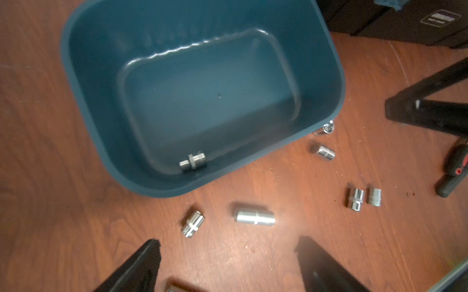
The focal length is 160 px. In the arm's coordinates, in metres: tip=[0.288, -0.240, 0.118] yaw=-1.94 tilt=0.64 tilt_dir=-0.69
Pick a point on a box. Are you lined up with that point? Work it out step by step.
Box: pixel (192, 163)
Going straight down, the gripper lands at: (211, 205)
Error right in the picture ≈ -0.023 m
Error up in the picture ≈ 0.047 m
Picture right, in the arm's axes = (cos(yaw), sin(yaw)) = (cos(-1.94), sin(-1.94)) = (-0.361, -0.933)
Picture up, in the arm's axes = (-sin(yaw), cos(yaw)) = (0.933, -0.361)
Move = error right * picture right + error up * picture up = -0.023 * (-0.361, -0.933) + 0.047 * (0.933, -0.361) = (0.052, 0.004) m
New position = tip + move = (0.288, -0.240) + (0.052, 0.004) = (0.340, -0.236) m
Length of the move = sqrt(0.052^2 + 0.004^2) = 0.052 m
Lined up (within 0.02 m)? 0.052 >= 0.02, so no
